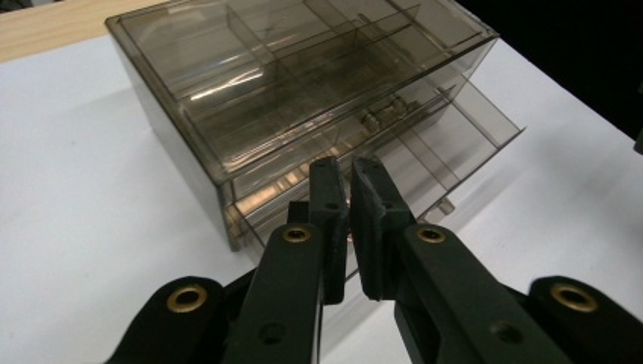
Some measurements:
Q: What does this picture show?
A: A black two-fingered gripper reaches toward a smoky see-through plastic box with a drawer sticking out, set on a white surface.
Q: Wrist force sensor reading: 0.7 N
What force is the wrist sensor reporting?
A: 0.7 N
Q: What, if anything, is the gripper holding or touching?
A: It seems to be at the drawer's front edge, but a firm grip isn't clear.
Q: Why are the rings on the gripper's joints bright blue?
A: They're not blue; they're brass-coloured.
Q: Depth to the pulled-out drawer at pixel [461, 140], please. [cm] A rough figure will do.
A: 32cm.
